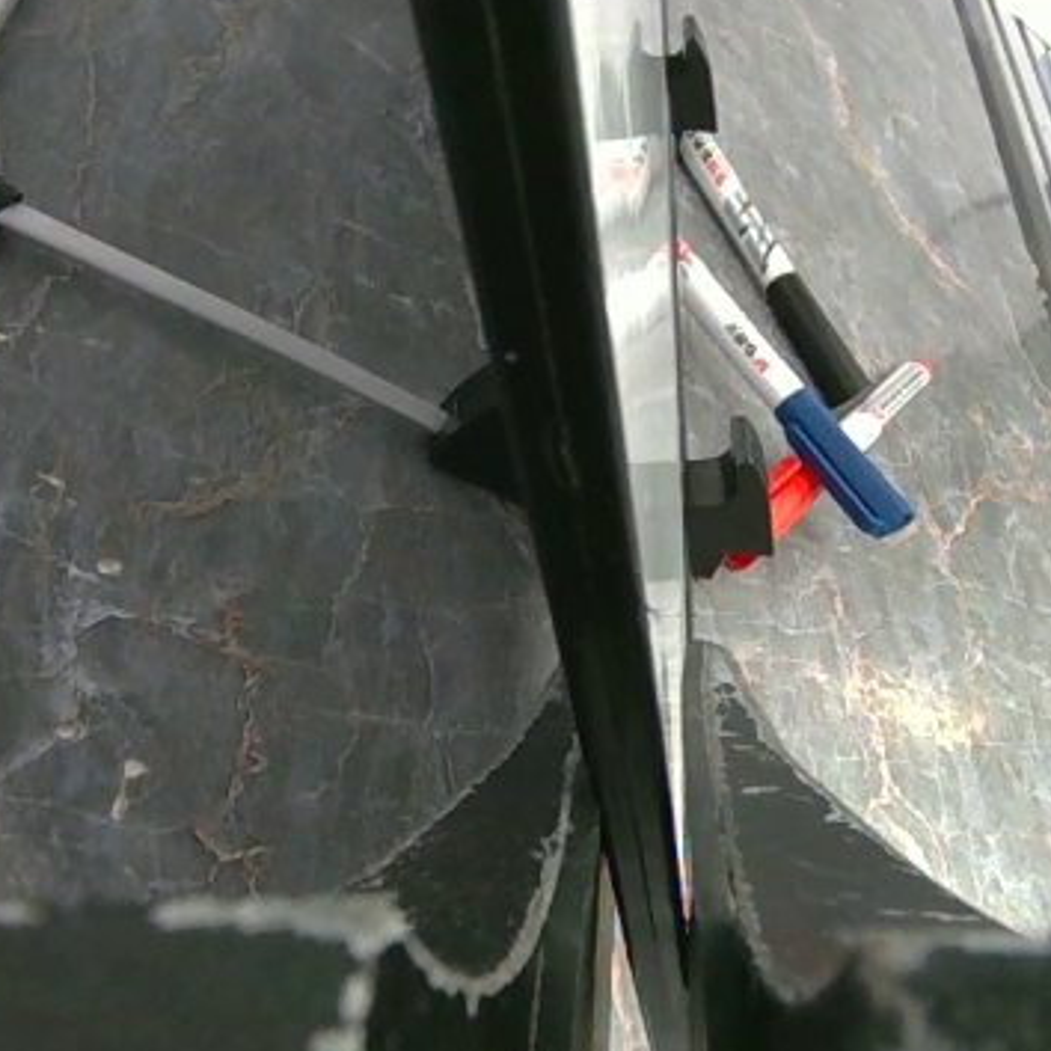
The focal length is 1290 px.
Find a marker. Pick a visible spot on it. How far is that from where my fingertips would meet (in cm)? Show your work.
Where the fingertips would meet: at (650, 666), depth: about 14.9 cm
Marker: at (817, 339), depth: about 36.4 cm
Forward = object depth - fingertip depth = 36.4 - 14.9 = 21.5 cm
Right of the fingertips: about 4.4 cm
Down from the fingertips: about -6.6 cm
Total distance = sqrt(forward^2 + right^2 + down^2) = sqrt(21.5^2 + 4.4^2 + (-6.6)^2) = 22.9 cm
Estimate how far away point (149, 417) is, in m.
0.207
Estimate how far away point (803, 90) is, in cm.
48.5
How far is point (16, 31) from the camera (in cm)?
23.3
